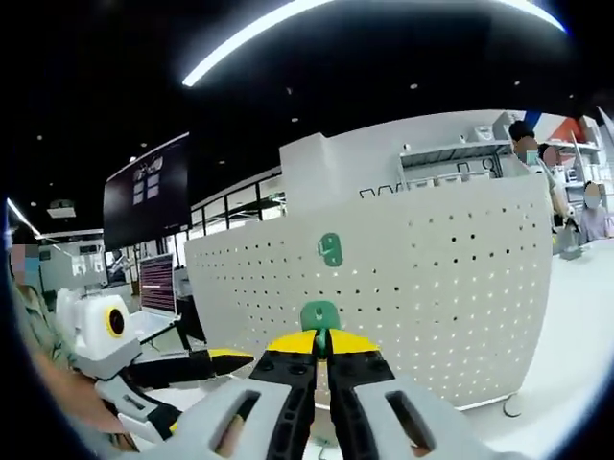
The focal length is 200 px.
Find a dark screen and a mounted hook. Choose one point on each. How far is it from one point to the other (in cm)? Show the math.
Dark screen: pixel (146, 196), depth ≈ 53.9 cm
Mounted hook: pixel (330, 249), depth ≈ 26.5 cm
Offset in the image plane ≈ 67.1 cm
Depth offset = 53.9 − 26.5 = 27.4 cm
Distance = √(offset in the image plane² + depth offset²) = √(67.1² + 27.4²) = 72.5 cm
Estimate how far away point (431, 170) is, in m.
2.232
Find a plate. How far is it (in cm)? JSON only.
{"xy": [441, 287], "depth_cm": 20.9}
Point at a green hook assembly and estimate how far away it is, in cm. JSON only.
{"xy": [319, 314], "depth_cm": 12.3}
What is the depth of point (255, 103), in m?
2.078
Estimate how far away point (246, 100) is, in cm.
198.4
